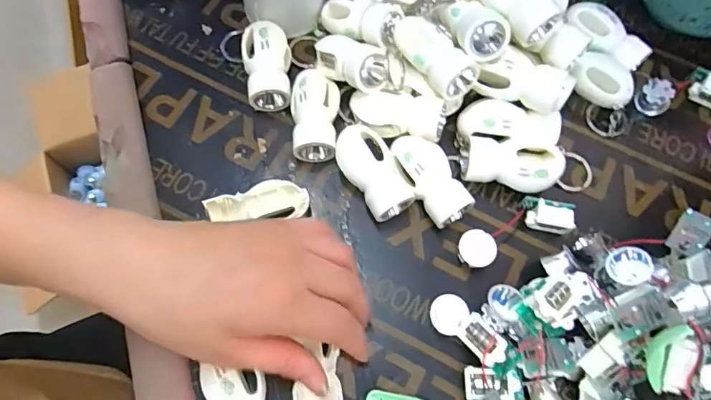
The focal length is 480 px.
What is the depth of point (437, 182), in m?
0.312
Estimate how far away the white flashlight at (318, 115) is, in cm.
34.3
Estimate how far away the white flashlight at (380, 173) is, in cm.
33.0
